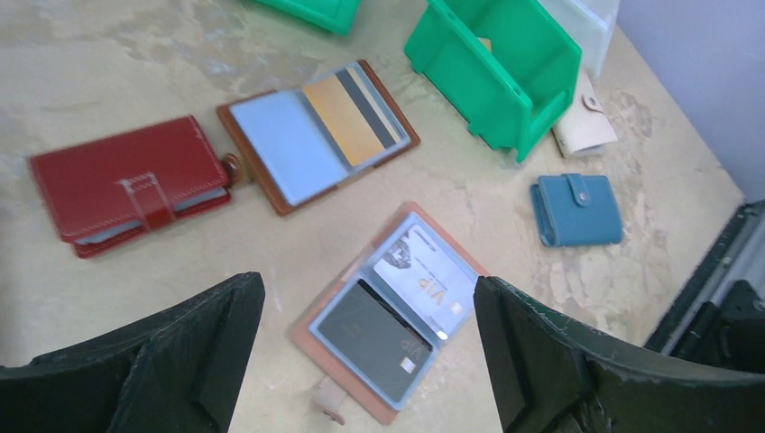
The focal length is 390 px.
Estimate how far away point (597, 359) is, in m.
0.071
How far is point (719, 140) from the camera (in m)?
0.596
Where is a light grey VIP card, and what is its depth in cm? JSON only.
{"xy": [424, 275], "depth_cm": 32.6}
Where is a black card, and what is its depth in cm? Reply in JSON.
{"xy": [374, 341], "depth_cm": 30.2}
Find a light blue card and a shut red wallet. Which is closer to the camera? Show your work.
Light blue card: pixel (283, 145), depth ≈ 32.1 cm
Shut red wallet: pixel (126, 185), depth ≈ 25.1 cm
Comparison: 25.1 < 32.1
Closer: shut red wallet
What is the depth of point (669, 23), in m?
0.567
